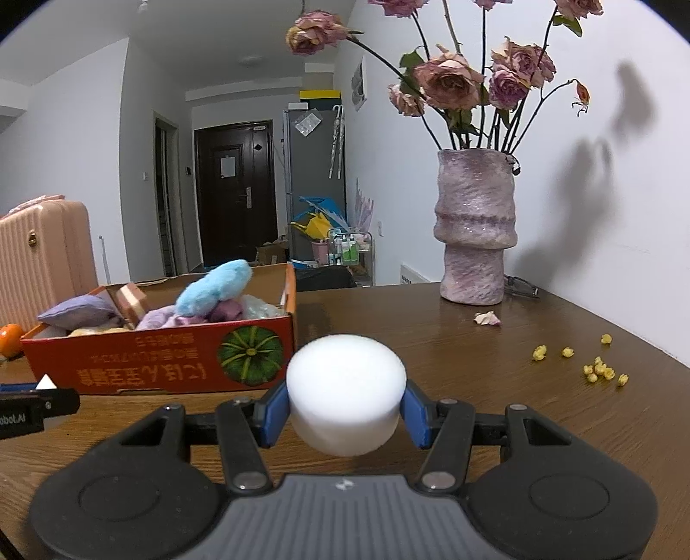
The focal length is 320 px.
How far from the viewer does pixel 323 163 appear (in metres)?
2.78

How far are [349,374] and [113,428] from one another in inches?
9.40

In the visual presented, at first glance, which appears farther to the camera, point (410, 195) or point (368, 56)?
point (368, 56)

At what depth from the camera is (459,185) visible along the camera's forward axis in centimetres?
42.4

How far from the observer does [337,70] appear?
2695 mm

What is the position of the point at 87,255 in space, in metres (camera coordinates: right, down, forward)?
(-0.495, -0.106, 0.459)

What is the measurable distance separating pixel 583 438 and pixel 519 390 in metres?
0.08

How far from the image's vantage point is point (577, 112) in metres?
0.37

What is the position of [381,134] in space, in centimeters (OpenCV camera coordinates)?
(19.8, -99.2, 160.6)

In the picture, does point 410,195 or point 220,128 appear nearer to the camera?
point 410,195

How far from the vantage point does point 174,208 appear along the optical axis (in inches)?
138.80

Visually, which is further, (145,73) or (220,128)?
(220,128)

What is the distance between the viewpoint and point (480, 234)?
42.9 cm

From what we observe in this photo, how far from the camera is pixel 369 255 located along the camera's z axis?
6.793ft

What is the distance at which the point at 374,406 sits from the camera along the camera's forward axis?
0.398 feet

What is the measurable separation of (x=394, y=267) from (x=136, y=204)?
2.48 metres

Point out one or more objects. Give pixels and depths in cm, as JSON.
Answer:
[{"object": "round white foam puff", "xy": [346, 392], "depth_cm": 12.4}, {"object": "petal", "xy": [487, 318], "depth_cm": 40.6}, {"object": "box", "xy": [164, 366], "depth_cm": 25.9}]

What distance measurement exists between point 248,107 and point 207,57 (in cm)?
136.5
